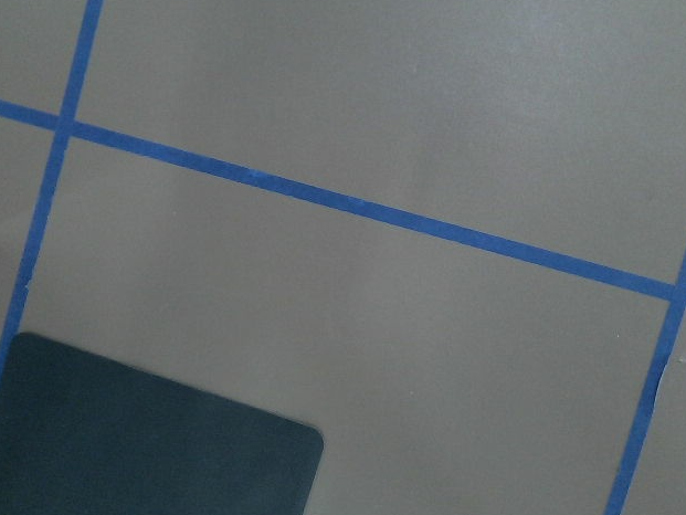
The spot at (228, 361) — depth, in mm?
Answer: 320 mm.
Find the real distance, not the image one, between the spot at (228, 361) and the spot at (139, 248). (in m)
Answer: 0.091 m.
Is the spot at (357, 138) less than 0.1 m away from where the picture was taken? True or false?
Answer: False.
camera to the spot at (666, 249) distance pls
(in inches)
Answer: 12.0 in.
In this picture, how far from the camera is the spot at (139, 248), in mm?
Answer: 321 mm.
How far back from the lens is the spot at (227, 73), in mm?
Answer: 315 mm.
